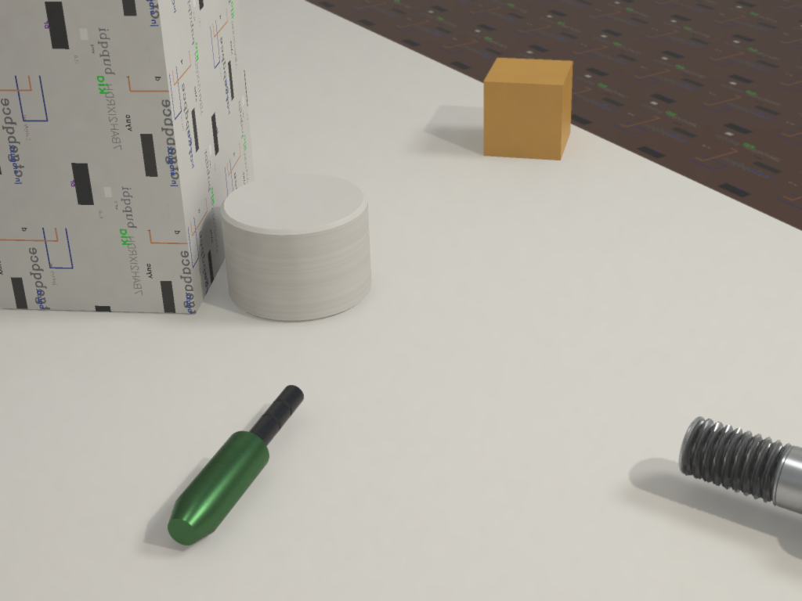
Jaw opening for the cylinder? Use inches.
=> 1.8 in.
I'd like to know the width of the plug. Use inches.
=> 0.5 in.
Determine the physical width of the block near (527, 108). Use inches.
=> 1.4 in.
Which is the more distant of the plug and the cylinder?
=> The cylinder.
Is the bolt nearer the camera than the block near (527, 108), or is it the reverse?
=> The bolt.
